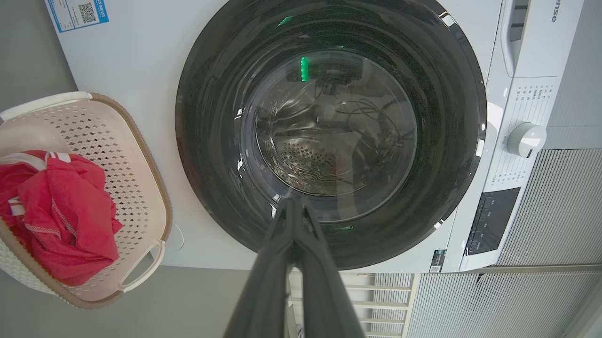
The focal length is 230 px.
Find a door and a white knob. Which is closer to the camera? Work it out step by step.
Door: at (329, 131), depth ≈ 36.7 cm
White knob: at (526, 139), depth ≈ 31.5 cm
Depths: 31.5 < 36.7
Answer: white knob
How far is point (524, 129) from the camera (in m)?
0.315
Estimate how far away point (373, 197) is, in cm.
38.5
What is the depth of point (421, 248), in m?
0.419
